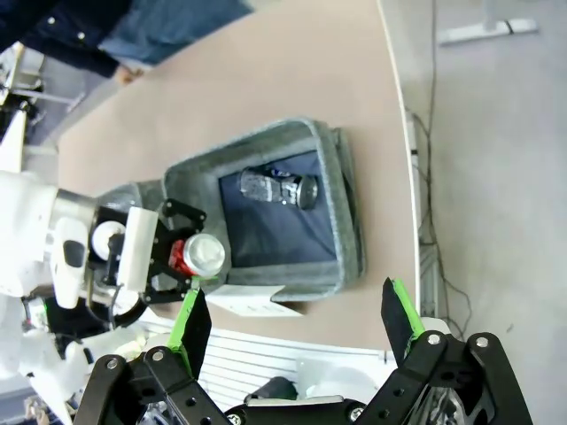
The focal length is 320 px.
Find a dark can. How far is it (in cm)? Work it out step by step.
Position in the image: (268, 185)
Opposite edges: (240, 180), (316, 194)
Apparent size = sqrt((316 - 240)^2 + (194 - 180)^2) = 77 px
Actual size: about 11.8 cm
Distance = focal length * actual size / apparent size = 320 * 11.8 / 77 = 49.0 cm
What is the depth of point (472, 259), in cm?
107.2
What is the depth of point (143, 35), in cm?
69.0
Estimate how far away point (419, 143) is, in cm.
117.6
